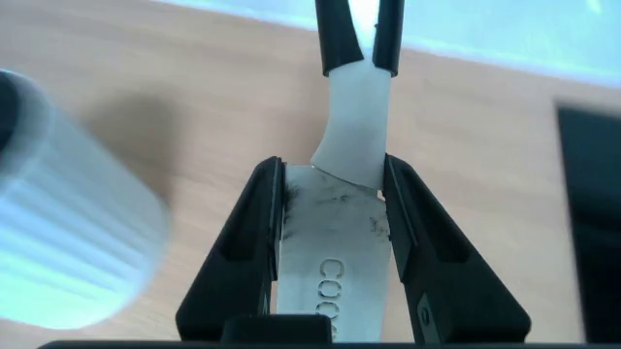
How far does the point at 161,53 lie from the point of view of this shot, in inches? About 20.9 in.
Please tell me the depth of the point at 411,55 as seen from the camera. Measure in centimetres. Depth: 50.7 cm.
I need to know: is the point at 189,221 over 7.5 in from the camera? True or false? True.
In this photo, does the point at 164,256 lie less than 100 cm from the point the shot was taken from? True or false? True.
